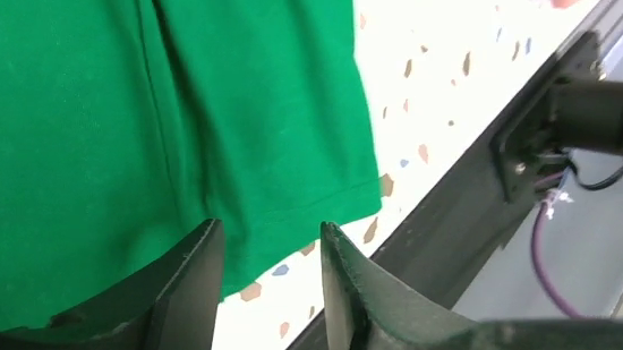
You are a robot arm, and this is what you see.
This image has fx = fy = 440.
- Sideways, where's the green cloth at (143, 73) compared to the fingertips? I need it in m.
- Left by 0.050m.
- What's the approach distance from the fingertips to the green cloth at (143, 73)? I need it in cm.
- 5.6cm.
